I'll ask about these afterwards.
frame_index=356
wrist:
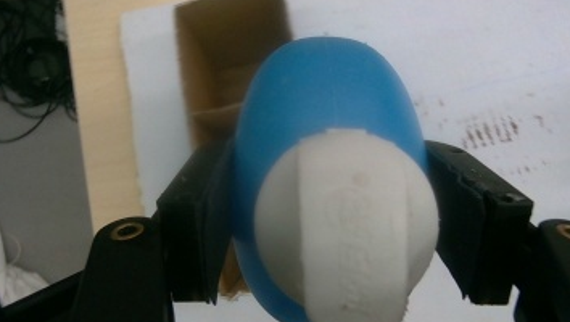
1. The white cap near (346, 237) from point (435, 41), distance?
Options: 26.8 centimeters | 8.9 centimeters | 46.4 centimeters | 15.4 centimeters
46.4 centimeters
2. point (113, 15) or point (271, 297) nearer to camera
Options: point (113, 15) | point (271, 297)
point (271, 297)
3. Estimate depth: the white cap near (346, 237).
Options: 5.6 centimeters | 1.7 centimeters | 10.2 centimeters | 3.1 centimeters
5.6 centimeters
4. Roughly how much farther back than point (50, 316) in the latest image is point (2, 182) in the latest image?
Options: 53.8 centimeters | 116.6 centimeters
116.6 centimeters
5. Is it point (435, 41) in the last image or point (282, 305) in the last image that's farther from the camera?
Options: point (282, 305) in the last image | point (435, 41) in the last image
point (435, 41) in the last image
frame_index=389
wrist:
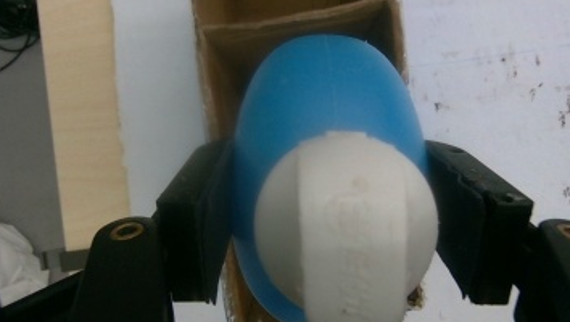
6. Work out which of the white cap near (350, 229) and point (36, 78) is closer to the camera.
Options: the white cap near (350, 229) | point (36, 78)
the white cap near (350, 229)
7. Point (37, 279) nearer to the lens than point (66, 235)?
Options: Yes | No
No
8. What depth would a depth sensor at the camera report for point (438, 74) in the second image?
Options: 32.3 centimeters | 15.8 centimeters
32.3 centimeters
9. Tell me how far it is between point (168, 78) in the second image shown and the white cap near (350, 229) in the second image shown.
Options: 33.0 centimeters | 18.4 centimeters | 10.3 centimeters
33.0 centimeters
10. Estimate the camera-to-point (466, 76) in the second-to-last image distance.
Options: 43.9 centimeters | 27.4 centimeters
43.9 centimeters
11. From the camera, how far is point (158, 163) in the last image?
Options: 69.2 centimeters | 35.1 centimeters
35.1 centimeters
